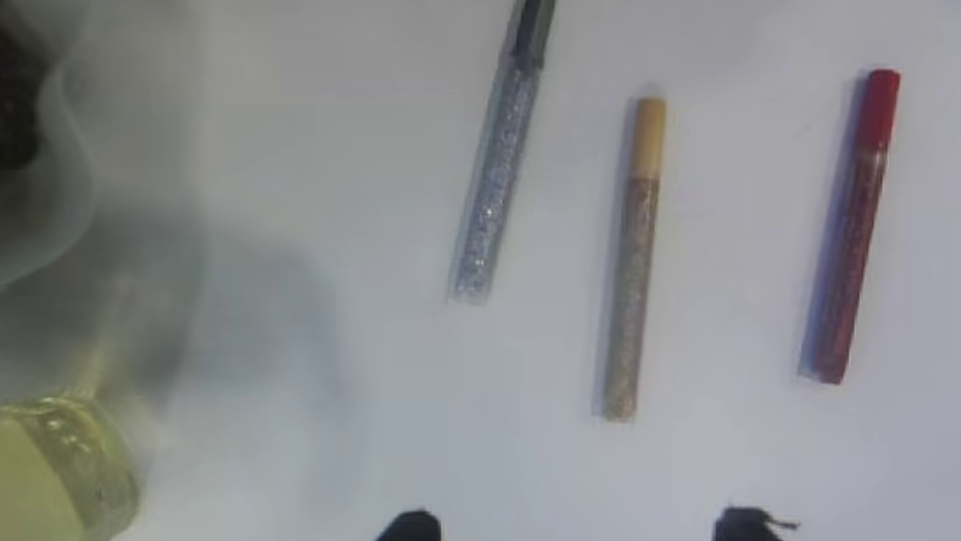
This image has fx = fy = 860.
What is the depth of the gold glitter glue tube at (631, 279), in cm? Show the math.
True span ~ 12.9 cm
Edges: (617, 421), (651, 99)
Span in pixels = sqrt((651 - 617)**2 + (421 - 99)**2) = 324 px
Distance = focal length * true span / span in pixels = 860 * 12.9 / 324 = 34.2 cm
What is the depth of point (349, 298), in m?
0.340
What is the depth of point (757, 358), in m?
0.359
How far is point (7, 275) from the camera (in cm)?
27.4
